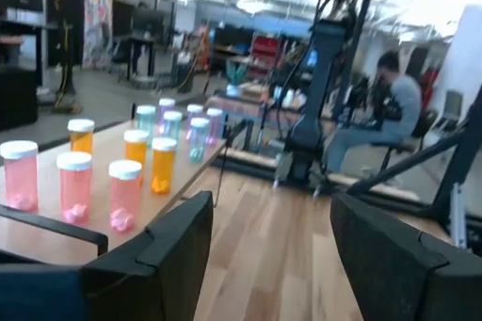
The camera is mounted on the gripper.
the pink medicine bottle seen at (125, 169) left-right offset from the fingertips: 11.5 centimetres left
forward distance from the jaw tips along the approach axis to the half-hidden white cap seen at (72, 160): 14.2 centimetres
tool tip to the pink medicine bottle seen at (125, 169) along axis: 14.0 centimetres
left/right shift for the half-hidden white cap seen at (72, 160): 16.0 centimetres left
